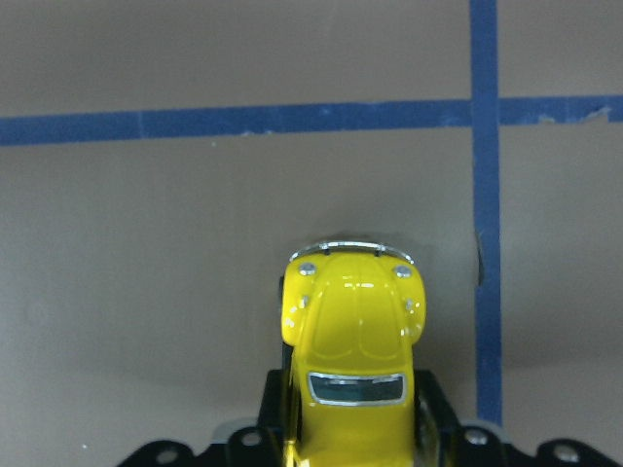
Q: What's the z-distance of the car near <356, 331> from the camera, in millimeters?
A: Roughly 130 mm from the viewpoint.
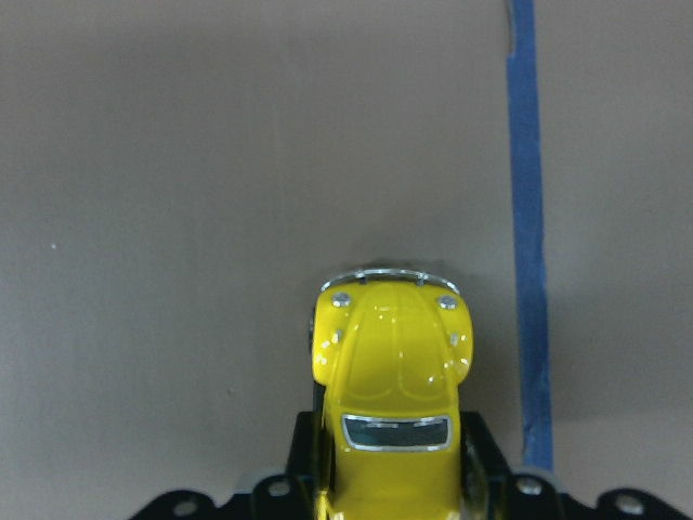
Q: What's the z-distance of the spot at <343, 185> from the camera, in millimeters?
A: Roughly 161 mm from the viewpoint.
